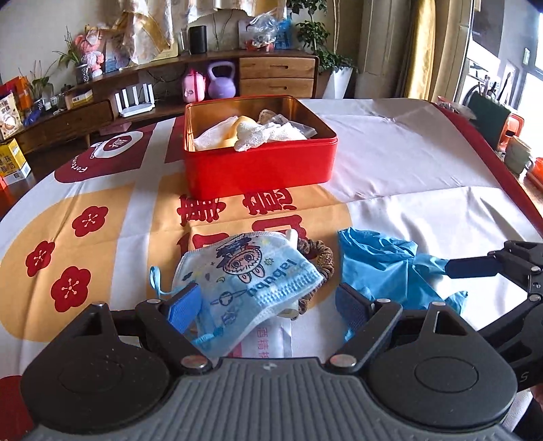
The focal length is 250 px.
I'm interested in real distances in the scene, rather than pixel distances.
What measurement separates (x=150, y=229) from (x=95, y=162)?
9.12 inches

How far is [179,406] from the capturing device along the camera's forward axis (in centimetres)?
4.1

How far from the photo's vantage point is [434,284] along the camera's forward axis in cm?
20.4

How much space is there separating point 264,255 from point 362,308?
0.085 meters

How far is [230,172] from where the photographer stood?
26.8 centimetres

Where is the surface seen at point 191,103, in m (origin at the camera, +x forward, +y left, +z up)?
(0.363, 0.124, 0.197)

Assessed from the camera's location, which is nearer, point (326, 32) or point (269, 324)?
point (269, 324)

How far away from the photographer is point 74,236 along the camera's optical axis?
0.238 metres

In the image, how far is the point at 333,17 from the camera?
126.5 cm

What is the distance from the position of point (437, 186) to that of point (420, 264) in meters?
0.198

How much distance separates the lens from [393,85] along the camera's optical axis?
4.862 feet

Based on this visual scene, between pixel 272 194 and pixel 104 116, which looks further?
pixel 104 116

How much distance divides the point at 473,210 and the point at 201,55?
1.656 m

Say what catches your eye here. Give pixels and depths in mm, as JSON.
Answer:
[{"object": "printed face mask", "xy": [251, 271], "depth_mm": 162}, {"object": "worktop", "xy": [407, 163], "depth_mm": 371}]

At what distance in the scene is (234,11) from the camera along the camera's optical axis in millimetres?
1267

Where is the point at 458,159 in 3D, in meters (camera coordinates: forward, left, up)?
(0.394, -0.383, 0.134)

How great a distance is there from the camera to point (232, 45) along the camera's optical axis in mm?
1471

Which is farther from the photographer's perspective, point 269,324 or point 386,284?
point 386,284
